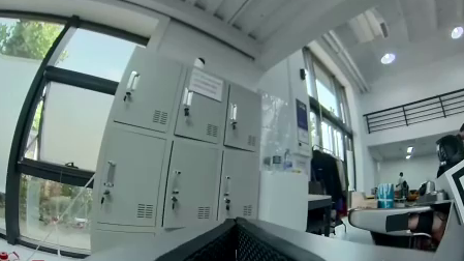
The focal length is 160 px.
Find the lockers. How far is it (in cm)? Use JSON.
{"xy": [179, 157], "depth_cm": 75.1}
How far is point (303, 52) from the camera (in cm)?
332.1
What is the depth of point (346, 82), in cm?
448.2
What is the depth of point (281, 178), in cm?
102.8
